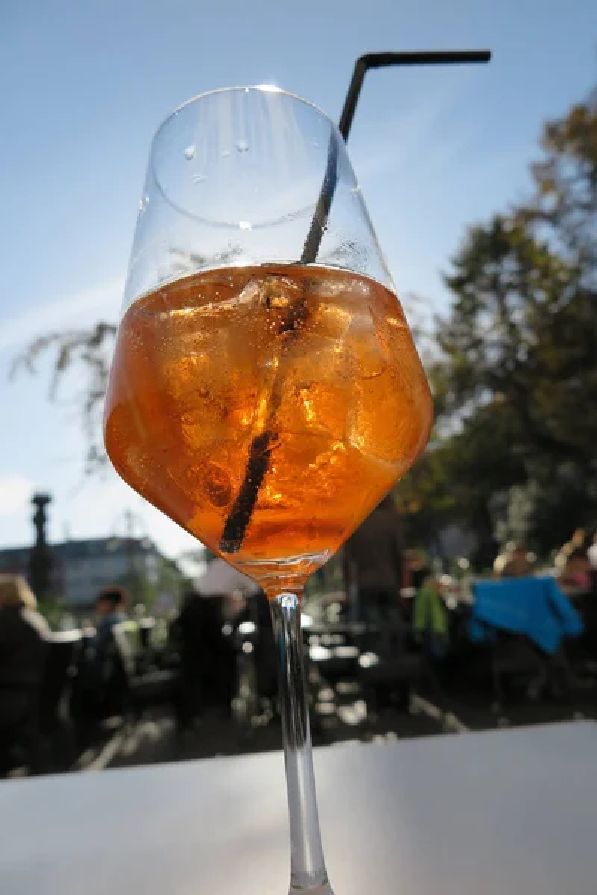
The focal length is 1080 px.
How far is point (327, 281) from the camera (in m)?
0.348
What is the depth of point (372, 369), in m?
0.344
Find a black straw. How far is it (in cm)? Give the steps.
Location: (309, 255)
Opposite edges: (224, 551), (399, 54)
Apparent span = √((399 - 224)² + (551 - 54)²) = 527 px
True span ≈ 16.2 cm
Distance from the camera = focal length × true span / apparent span = 1080 × 16.2 / 527 = 33.2 cm
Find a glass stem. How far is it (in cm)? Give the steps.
Location: (297, 749)
Opposite edges: (285, 594), (312, 892)
Apparent span = √((312 - 285)² + (892 - 594)²) = 299 px
True span ≈ 8.2 cm
Distance from the camera = focal length × true span / apparent span = 1080 × 8.2 / 299 = 29.6 cm
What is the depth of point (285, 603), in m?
0.318
